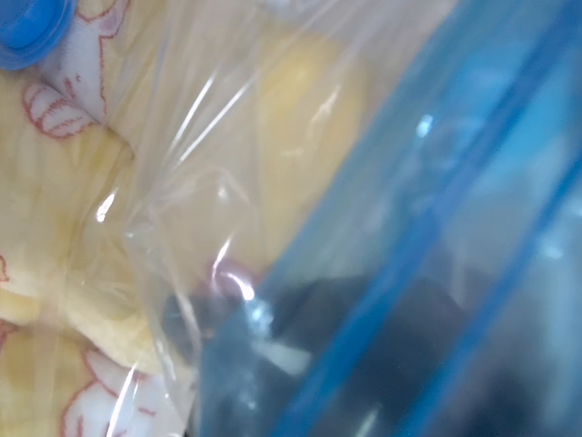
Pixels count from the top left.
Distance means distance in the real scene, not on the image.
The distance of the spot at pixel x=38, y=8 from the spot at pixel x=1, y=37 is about 2.2 centimetres.
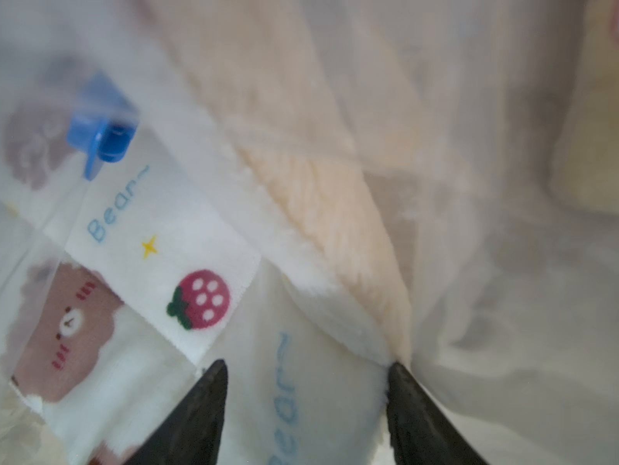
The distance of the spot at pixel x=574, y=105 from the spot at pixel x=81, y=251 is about 26.1 centimetres.
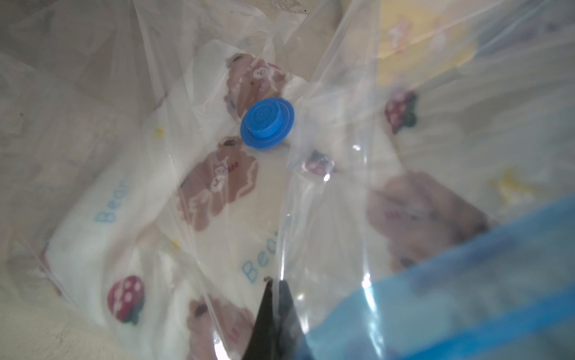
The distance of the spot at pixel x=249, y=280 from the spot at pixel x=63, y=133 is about 23.8 centimetres.
